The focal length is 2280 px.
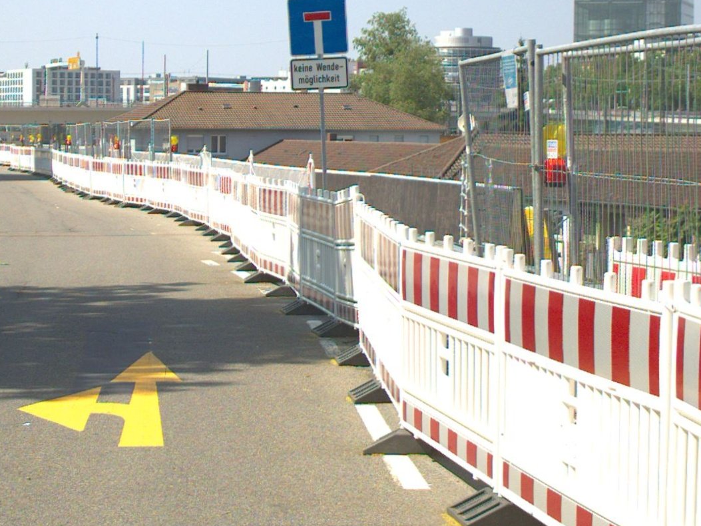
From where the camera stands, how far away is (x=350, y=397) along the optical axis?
1377 centimetres

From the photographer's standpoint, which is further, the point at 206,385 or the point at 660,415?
the point at 206,385

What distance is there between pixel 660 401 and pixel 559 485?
1.28m

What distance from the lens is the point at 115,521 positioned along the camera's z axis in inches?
375

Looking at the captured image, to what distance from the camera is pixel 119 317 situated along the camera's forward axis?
65.3 feet

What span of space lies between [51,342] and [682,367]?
10.8 meters

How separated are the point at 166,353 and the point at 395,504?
6.82m

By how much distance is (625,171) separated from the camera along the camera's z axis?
408 inches

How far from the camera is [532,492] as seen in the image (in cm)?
898

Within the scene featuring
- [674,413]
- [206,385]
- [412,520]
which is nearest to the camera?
[674,413]

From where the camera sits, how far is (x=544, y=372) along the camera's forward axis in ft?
29.1

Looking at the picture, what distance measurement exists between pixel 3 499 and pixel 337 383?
15.5 ft

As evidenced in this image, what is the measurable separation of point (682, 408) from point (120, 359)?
9.52 metres

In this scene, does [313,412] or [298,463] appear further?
[313,412]

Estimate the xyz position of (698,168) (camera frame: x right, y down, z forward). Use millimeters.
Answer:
(1399, -380, 9246)

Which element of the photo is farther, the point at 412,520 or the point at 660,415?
the point at 412,520

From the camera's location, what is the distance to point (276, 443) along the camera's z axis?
11.8m

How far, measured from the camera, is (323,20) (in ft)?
76.2

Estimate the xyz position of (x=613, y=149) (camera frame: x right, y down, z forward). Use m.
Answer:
(1.24, -0.53, 10.81)

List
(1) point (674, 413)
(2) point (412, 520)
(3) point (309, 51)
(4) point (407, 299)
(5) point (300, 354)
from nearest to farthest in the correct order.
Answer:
(1) point (674, 413), (2) point (412, 520), (4) point (407, 299), (5) point (300, 354), (3) point (309, 51)

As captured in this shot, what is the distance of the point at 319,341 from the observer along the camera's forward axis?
56.9 ft

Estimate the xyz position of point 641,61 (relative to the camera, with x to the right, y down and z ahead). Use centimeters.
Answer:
(130, -89, 1022)

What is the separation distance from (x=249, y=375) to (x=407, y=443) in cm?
417
